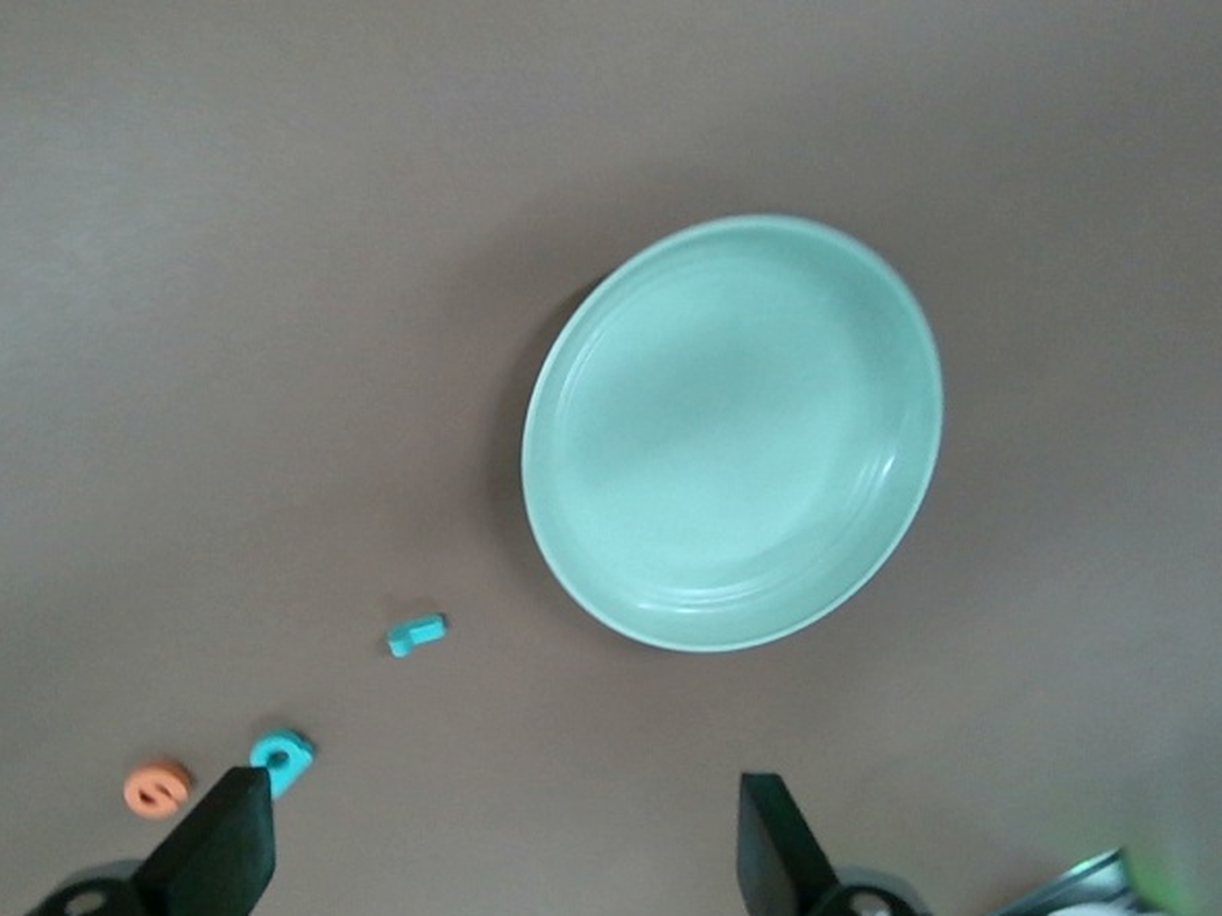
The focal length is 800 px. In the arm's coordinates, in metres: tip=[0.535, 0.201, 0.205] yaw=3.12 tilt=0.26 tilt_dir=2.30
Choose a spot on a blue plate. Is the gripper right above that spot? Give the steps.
Blue plate: pixel (732, 435)
Going straight down, the gripper lands at: (451, 493)
Gap right in the image ≈ 0.131 m
Gap up in the image ≈ 0.021 m
Image right, in the arm's axes = (cos(yaw), sin(yaw)) = (cos(3.12), sin(3.12)) = (-1.000, 0.022)
Image up, in the arm's axes = (-sin(yaw), cos(yaw)) = (-0.022, -1.000)
Move = gap right × image right + gap up × image up = 0.131 × (-1.000, 0.022) + 0.021 × (-0.022, -1.000) = (-0.131, -0.018) m
Goal = tip + move = (0.535, 0.201) + (-0.131, -0.018) = (0.404, 0.183) m
Length of the move = √((-0.131)² + (-0.018)²) = 0.132 m
Lined up (within 0.02 m)? 0.132 ≥ 0.02, so no
